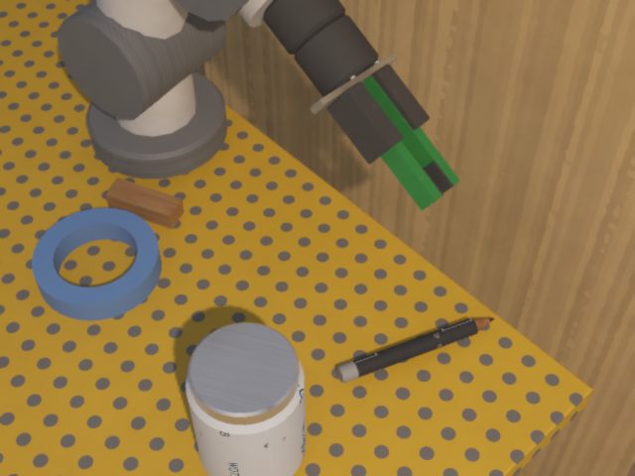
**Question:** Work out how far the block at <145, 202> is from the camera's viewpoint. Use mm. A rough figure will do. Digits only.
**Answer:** 899

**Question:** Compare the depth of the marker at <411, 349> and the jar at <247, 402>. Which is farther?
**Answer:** marker

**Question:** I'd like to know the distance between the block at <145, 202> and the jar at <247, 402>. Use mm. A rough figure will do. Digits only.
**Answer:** 318

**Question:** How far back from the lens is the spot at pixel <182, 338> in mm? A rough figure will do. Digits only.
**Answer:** 820

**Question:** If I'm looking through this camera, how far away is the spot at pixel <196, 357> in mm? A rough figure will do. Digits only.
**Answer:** 666

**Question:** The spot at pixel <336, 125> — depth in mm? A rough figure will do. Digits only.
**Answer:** 1285

